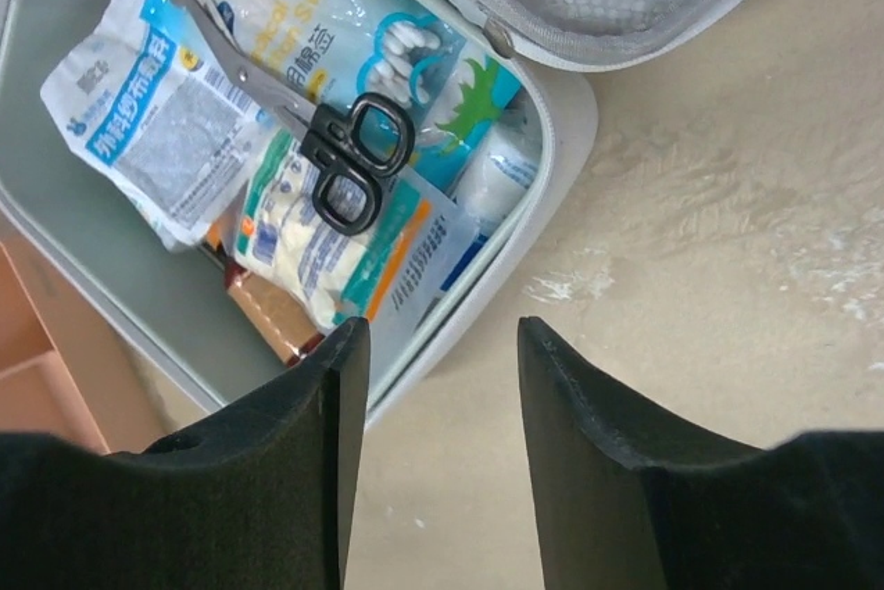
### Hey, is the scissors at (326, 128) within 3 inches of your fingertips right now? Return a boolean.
False

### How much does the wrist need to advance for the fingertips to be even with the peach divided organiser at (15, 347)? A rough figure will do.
~13 centimeters

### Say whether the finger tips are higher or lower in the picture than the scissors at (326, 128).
Lower

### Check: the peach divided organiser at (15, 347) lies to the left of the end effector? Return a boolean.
True

